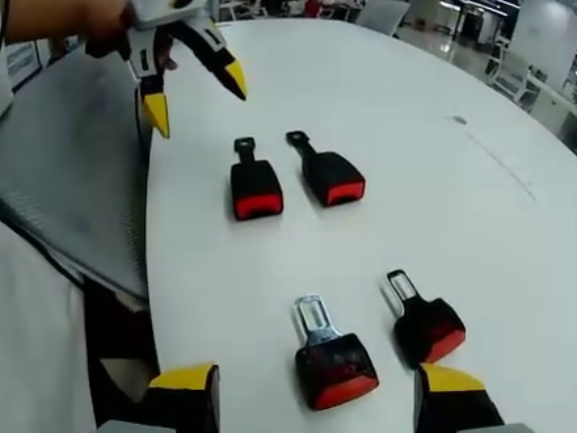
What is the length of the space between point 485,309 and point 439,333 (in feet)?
0.316

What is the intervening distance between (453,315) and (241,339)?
17.0cm

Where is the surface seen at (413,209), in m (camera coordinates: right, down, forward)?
(0.150, -0.012, 0.313)

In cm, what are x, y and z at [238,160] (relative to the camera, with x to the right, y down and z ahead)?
(-6.7, -7.5, 36.0)

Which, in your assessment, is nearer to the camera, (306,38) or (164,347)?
(164,347)

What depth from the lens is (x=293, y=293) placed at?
0.228 m

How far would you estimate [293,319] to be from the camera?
21.1cm

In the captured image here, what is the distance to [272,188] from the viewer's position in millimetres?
274

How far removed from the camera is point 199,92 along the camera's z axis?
53.6 cm

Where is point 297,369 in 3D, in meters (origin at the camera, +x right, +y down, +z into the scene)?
(0.005, 0.111, 0.181)

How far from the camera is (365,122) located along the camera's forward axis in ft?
1.482

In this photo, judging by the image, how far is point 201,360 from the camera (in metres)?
0.182

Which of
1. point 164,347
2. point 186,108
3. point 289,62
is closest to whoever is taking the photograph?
point 164,347

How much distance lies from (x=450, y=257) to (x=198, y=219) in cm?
27.4

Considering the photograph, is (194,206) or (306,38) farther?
(306,38)

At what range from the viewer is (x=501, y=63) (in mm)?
1985

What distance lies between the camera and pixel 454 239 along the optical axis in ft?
0.926

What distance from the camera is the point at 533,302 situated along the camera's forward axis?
22.1 centimetres

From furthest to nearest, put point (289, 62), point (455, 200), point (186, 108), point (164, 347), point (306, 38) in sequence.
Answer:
point (306, 38) > point (289, 62) > point (186, 108) > point (455, 200) > point (164, 347)

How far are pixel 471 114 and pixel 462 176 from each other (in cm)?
34.0

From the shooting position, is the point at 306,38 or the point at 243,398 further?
the point at 306,38

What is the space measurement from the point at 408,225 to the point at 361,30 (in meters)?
1.465

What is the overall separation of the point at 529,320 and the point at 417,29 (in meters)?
5.263
